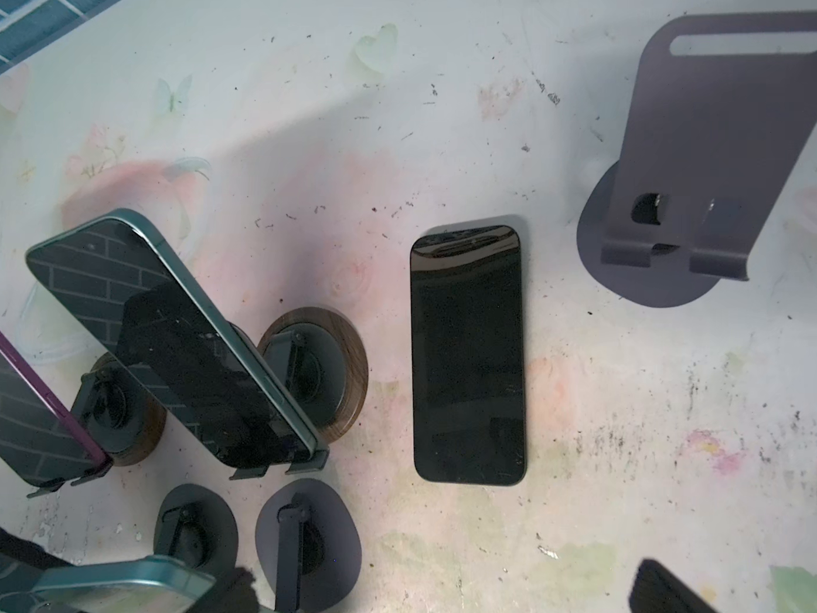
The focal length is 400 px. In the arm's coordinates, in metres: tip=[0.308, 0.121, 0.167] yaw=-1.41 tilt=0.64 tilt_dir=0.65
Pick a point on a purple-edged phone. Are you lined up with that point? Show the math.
Purple-edged phone: pixel (43, 450)
Where the gripper would land if it went straight down: (517, 470)
Offset right in the image ≈ -0.320 m
Offset up in the image ≈ 0.005 m
Image right, in the arm's axes = (cos(yaw), sin(yaw)) = (cos(-1.41), sin(-1.41)) = (0.160, -0.987)
Image up, in the arm's axes = (-sin(yaw), cos(yaw)) = (0.987, 0.160)
Move = offset right × image right + offset up × image up = -0.320 × (0.160, -0.987) + 0.005 × (0.987, 0.160) = (-0.046, 0.317) m
Goal = tip + move = (0.308, 0.121) + (-0.046, 0.317) = (0.262, 0.438) m
Length of the move = √((-0.046)² + 0.317²) = 0.320 m
Lined up (within 0.02 m)? 0.320 ≥ 0.02, so no
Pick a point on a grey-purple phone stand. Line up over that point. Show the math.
Grey-purple phone stand: pixel (723, 115)
Where the gripper would land if it went straight down: (517, 470)
Offset right in the image ≈ 0.086 m
Offset up in the image ≈ 0.134 m
Image right, in the arm's axes = (cos(yaw), sin(yaw)) = (cos(-1.41), sin(-1.41)) = (0.160, -0.987)
Image up, in the arm's axes = (-sin(yaw), cos(yaw)) = (0.987, 0.160)
Move = offset right × image right + offset up × image up = 0.086 × (0.160, -0.987) + 0.134 × (0.987, 0.160) = (0.146, -0.063) m
Goal = tip + move = (0.308, 0.121) + (0.146, -0.063) = (0.454, 0.058) m
Length of the move = √(0.146² + (-0.063)²) = 0.159 m
Lined up before moving (within 0.02 m)? 0.159 ≥ 0.02, so no
